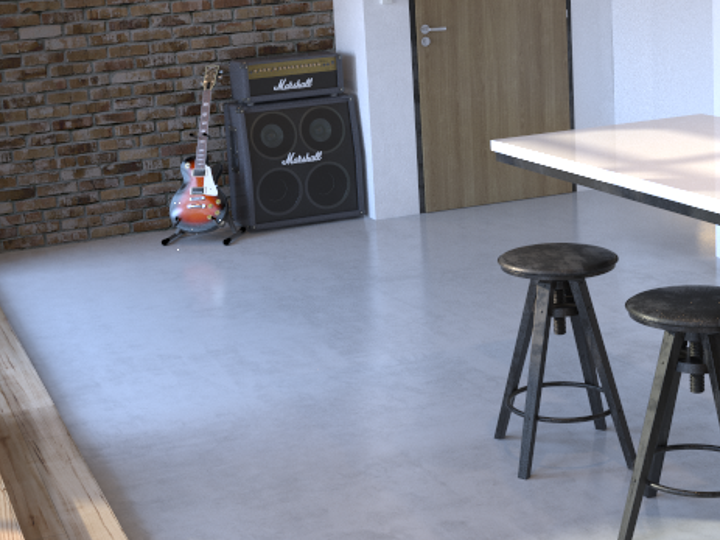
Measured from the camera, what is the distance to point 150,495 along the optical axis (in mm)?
4183

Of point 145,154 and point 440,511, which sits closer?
point 440,511

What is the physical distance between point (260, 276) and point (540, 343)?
8.95 feet

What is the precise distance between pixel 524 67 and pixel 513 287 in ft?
6.85

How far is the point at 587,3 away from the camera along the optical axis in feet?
26.3

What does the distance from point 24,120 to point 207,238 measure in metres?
1.20

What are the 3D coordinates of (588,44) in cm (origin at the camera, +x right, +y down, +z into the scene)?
(133, -131, 807)

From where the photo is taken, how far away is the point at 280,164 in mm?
7613

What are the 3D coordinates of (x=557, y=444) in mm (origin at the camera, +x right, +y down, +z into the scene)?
(615, 542, 4437)

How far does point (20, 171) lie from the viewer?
7.44 metres

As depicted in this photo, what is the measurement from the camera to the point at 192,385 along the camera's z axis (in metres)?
5.16

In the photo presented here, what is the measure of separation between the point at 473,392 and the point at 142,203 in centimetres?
334

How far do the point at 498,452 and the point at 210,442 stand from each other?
0.94 meters

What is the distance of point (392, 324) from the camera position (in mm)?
5795

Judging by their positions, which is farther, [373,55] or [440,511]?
[373,55]

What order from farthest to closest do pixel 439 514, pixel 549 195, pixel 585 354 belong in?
pixel 549 195
pixel 585 354
pixel 439 514

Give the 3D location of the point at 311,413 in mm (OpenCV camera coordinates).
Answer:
(-169, 492, 4812)

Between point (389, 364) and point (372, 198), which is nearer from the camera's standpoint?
point (389, 364)

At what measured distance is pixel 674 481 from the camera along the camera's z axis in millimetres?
4121

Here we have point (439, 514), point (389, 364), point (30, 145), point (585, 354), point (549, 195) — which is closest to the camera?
point (439, 514)

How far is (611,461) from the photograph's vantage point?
14.1ft

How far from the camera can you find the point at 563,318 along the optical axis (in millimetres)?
4251

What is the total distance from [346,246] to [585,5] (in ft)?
6.98
